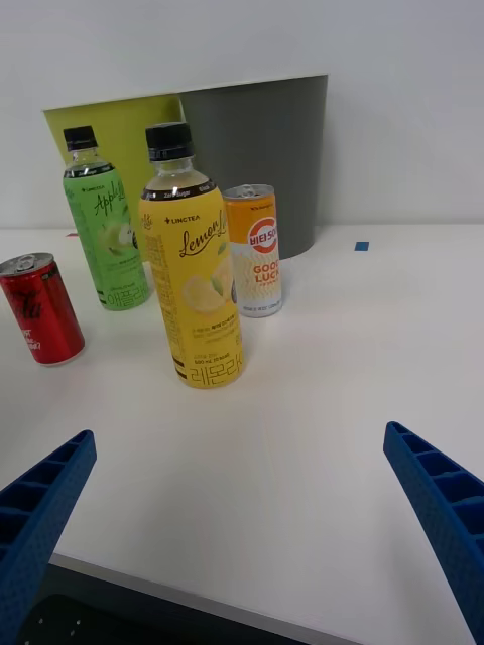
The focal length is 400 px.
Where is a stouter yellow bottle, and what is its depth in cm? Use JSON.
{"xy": [197, 268], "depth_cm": 28.7}
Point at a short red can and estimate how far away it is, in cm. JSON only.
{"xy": [40, 307], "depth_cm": 37.0}
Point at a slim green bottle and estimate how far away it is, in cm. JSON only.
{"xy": [105, 224], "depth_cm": 43.7}
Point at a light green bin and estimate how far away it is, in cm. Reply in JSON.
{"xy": [122, 126], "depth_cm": 51.8}
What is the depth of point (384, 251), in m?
0.563
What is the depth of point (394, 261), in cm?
53.2
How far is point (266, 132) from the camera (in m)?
0.476
